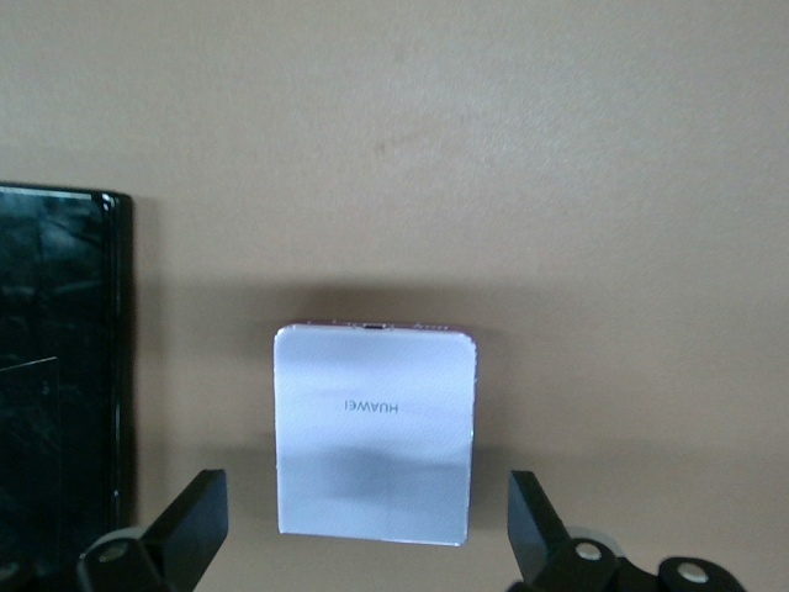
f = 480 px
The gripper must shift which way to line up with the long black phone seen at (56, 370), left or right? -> left
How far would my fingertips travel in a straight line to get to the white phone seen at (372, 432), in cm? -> 1.9
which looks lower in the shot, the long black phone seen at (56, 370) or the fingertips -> the fingertips
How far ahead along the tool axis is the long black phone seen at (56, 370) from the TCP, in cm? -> 1.8
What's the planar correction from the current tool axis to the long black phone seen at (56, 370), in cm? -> left 11.9 / up 3.5
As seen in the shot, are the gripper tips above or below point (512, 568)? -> above
